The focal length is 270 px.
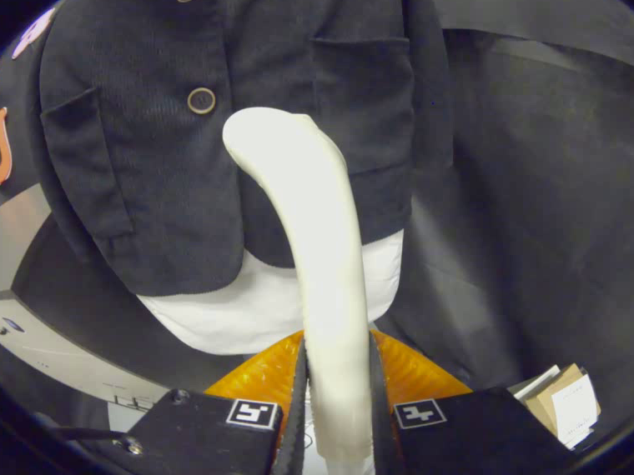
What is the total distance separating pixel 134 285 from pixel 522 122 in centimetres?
59.8

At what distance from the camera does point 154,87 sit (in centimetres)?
13.8

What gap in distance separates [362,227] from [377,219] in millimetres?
17

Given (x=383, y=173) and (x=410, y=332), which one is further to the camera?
(x=410, y=332)

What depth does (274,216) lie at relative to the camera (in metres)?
0.227

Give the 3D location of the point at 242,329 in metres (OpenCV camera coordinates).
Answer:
(-0.093, 0.129, 0.302)

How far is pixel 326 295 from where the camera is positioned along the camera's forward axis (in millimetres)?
118

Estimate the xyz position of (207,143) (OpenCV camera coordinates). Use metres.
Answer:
(-0.083, -0.078, 0.176)

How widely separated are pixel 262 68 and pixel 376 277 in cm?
26.7

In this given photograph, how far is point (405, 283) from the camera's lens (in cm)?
87.5

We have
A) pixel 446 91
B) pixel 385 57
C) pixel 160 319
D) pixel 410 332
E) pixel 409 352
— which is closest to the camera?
pixel 409 352

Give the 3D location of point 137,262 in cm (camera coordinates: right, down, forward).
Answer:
(-17.4, 2.9, 21.4)

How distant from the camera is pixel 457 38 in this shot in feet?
1.004

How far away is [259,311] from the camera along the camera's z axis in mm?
291

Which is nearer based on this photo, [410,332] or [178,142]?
[178,142]

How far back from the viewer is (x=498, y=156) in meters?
0.388

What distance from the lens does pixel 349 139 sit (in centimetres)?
20.4

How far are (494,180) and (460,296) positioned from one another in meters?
0.406

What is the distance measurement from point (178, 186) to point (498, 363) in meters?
0.882

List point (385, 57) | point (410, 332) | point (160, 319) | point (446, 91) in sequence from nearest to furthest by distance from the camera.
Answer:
point (385, 57) < point (446, 91) < point (160, 319) < point (410, 332)

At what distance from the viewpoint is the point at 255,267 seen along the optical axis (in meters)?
0.259

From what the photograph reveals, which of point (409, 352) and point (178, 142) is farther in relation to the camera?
point (178, 142)

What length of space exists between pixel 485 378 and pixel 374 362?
86.8 centimetres
